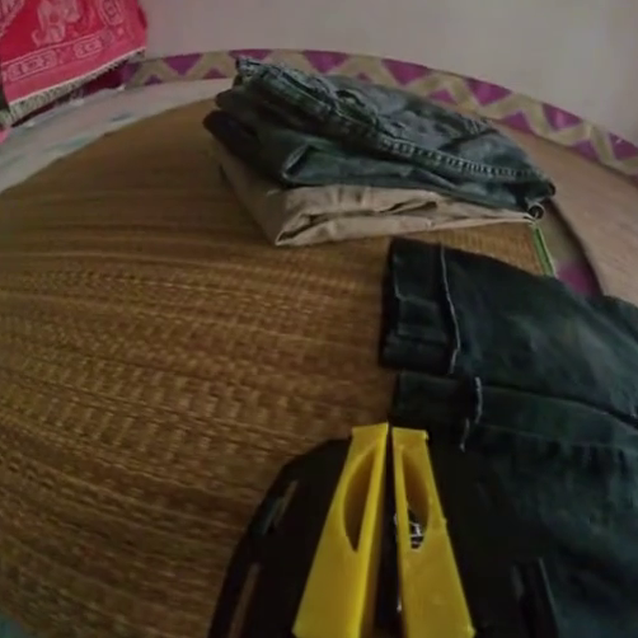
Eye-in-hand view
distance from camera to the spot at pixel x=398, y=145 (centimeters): 38.8
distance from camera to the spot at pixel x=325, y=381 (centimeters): 25.4
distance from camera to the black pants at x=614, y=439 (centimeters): 20.9
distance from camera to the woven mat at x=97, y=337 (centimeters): 28.8
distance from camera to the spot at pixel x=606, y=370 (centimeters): 28.0
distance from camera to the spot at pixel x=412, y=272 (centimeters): 34.3
